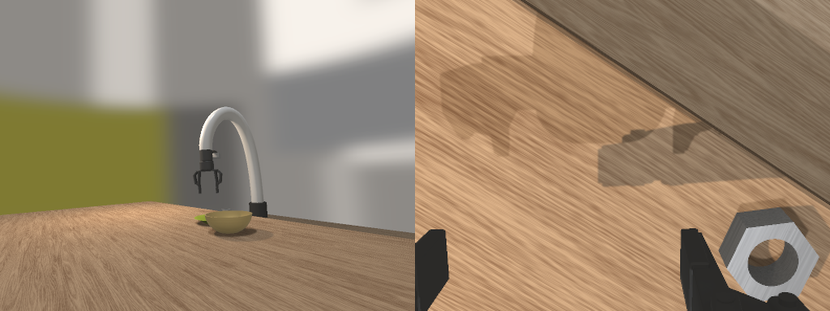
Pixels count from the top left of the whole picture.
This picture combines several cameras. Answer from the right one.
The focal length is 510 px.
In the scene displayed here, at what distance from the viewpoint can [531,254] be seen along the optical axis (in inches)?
10.47

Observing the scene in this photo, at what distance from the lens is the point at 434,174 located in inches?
10.02

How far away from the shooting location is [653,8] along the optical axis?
1.084m

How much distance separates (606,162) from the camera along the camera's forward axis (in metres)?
0.254

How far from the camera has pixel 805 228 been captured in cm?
26.5

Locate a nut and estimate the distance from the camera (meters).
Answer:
[776, 272], 0.260 meters
